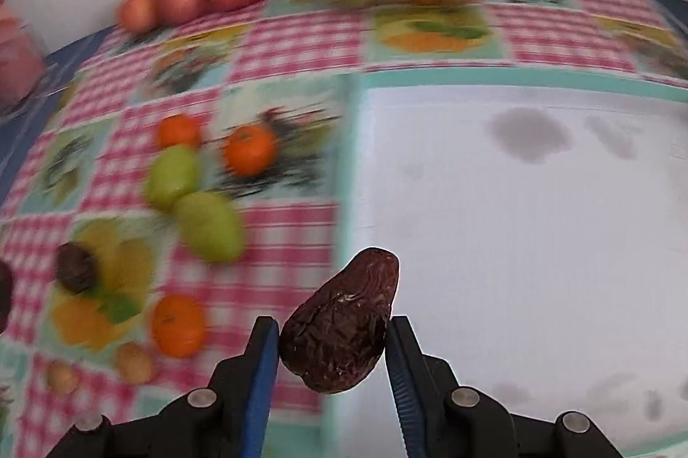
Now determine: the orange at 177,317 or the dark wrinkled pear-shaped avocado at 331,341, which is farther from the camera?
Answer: The orange, by depth.
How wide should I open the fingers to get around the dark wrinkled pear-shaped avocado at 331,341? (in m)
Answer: It's about 0.029 m across.
